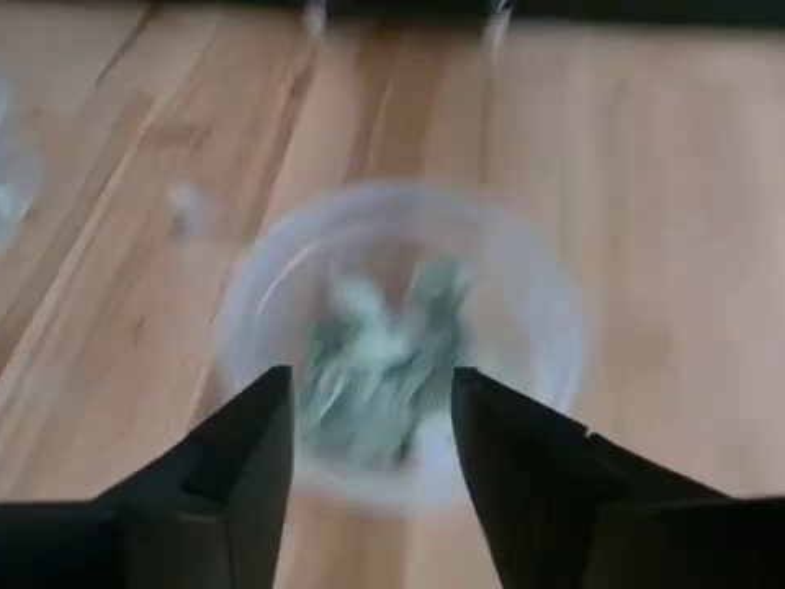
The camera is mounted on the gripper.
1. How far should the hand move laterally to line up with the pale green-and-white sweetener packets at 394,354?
1.3 cm right
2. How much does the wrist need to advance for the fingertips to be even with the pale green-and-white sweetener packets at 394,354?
approximately 7.9 cm
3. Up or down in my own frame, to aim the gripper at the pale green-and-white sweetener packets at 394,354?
down
